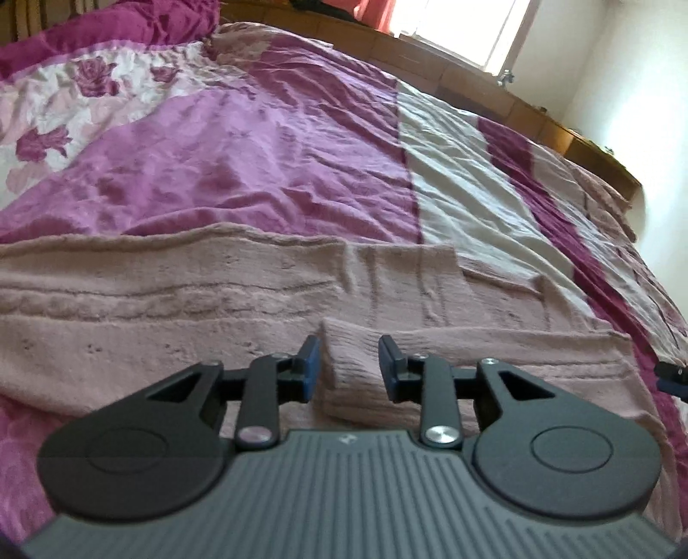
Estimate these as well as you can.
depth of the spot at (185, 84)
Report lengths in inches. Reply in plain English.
Looks like 20.2 inches.
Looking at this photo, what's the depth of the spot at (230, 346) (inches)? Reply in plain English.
About 6.8 inches.
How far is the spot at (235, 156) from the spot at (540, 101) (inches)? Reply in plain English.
Somewhere around 127.2 inches.
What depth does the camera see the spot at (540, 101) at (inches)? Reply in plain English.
Looks like 95.2 inches.
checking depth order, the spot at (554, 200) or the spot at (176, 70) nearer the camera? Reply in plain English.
Looks like the spot at (176, 70).
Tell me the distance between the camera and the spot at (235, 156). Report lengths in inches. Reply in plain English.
The spot at (235, 156) sits about 13.2 inches away.
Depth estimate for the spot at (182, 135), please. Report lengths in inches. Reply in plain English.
The camera is 14.0 inches from the spot at (182, 135).
